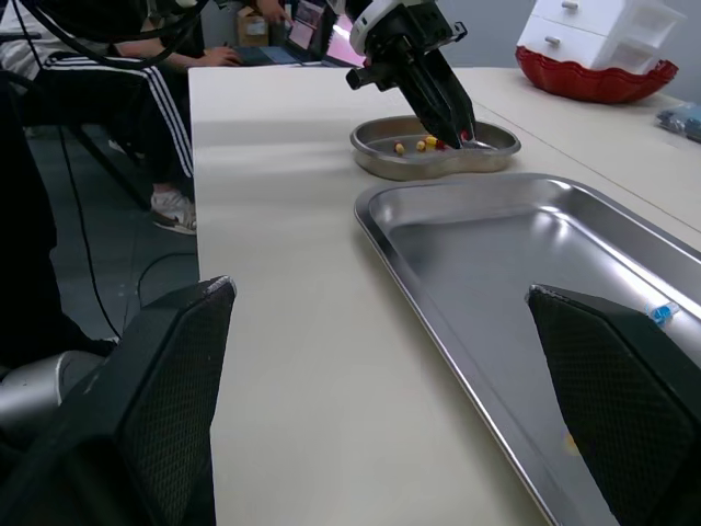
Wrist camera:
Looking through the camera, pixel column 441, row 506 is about 6.6in away.
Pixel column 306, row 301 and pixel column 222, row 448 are 3.9in apart.
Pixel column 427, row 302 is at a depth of 9.0in.
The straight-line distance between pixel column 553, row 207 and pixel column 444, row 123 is 4.9in.
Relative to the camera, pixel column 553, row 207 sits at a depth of 14.5in.
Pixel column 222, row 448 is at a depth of 7.2in.
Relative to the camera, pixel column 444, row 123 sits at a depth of 13.1in.
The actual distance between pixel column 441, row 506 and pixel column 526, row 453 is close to 1.6in.
